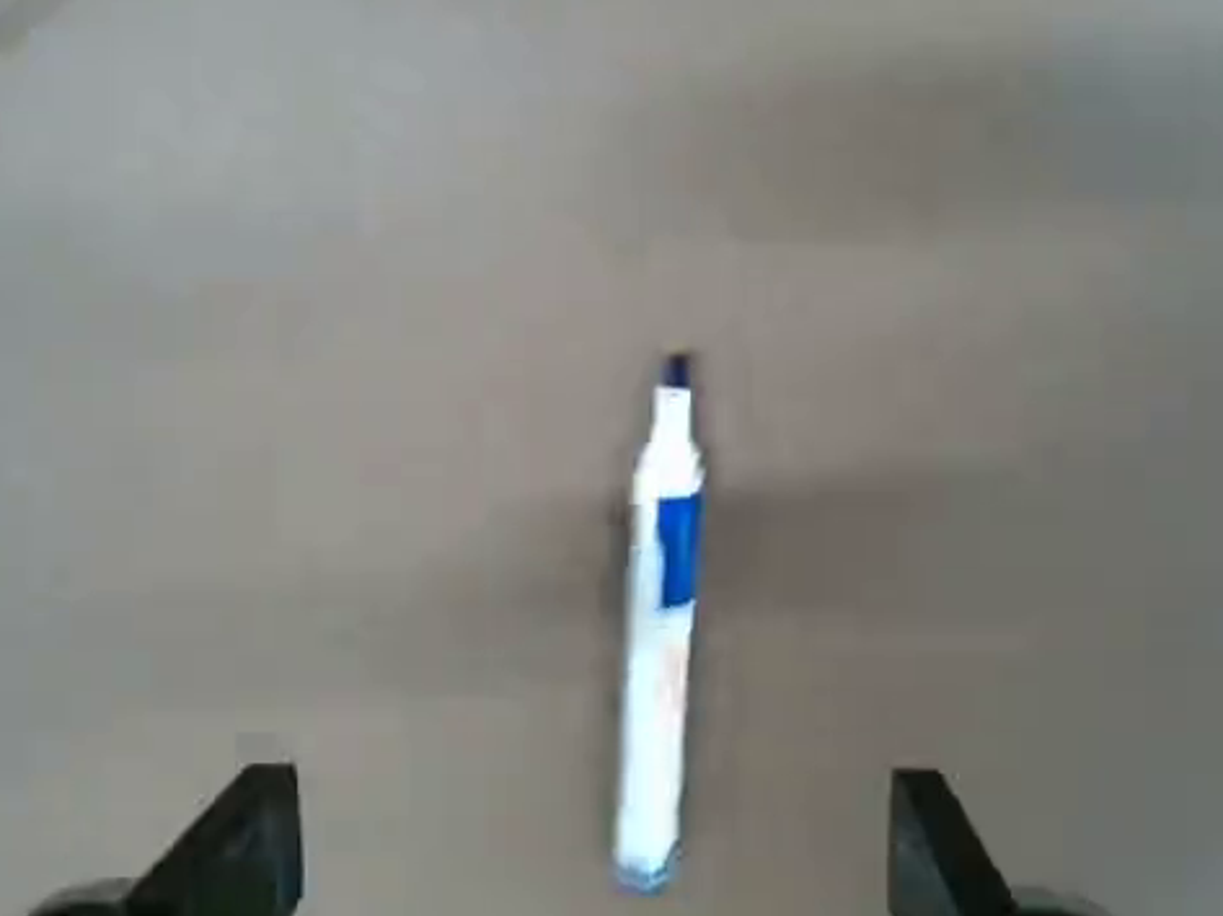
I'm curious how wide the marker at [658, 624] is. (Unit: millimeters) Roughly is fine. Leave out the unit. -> 17
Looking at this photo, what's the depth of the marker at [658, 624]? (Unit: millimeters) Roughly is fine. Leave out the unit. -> 239
